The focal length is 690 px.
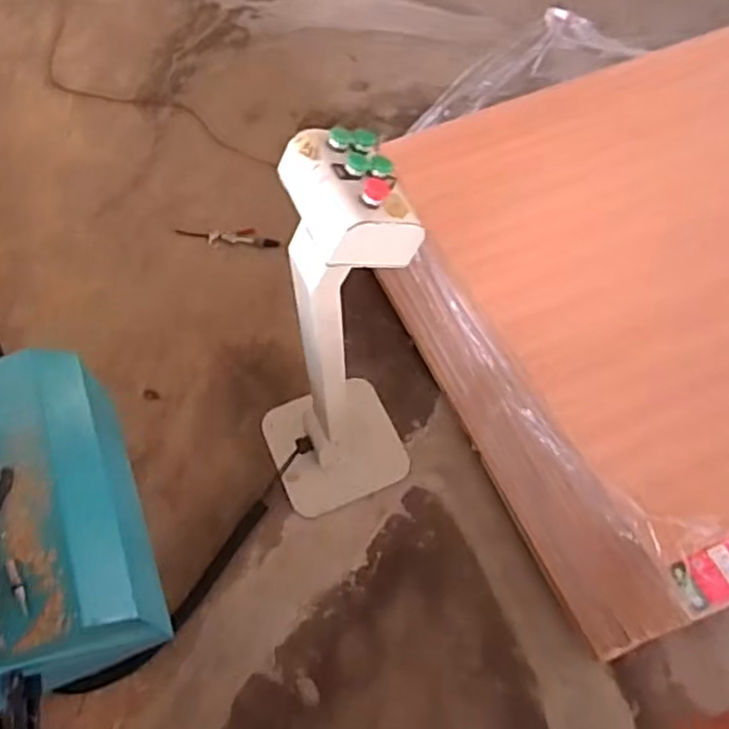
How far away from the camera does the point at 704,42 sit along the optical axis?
212.9 cm

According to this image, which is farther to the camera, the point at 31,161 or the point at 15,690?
the point at 31,161

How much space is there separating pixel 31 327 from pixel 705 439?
71.48 inches

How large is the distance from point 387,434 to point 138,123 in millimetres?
1435

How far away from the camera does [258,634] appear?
4.993 ft

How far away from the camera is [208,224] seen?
2070 millimetres

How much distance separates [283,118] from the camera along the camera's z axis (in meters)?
2.271

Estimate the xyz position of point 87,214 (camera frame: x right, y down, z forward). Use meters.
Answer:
(-0.877, -0.473, 2.112)

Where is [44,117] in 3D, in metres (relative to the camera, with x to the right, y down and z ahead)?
(-1.106, -0.853, 2.286)

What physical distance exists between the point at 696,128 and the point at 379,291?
106.5cm

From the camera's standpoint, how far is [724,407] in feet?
5.610

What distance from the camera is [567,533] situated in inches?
57.06

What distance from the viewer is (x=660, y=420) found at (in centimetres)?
172.8

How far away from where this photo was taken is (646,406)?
1.743 meters

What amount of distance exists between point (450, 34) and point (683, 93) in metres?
0.931

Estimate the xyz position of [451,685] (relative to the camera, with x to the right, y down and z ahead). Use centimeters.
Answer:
(18.0, 66.9, 147.7)

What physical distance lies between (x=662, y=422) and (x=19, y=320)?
178.0cm

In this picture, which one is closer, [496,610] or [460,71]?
[496,610]

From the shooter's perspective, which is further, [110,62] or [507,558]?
[110,62]

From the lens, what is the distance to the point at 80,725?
144.1cm

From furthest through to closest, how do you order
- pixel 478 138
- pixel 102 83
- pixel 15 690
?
pixel 102 83 → pixel 478 138 → pixel 15 690

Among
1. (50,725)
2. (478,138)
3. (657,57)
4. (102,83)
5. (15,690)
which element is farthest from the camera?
(102,83)

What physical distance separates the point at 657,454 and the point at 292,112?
1.561 m
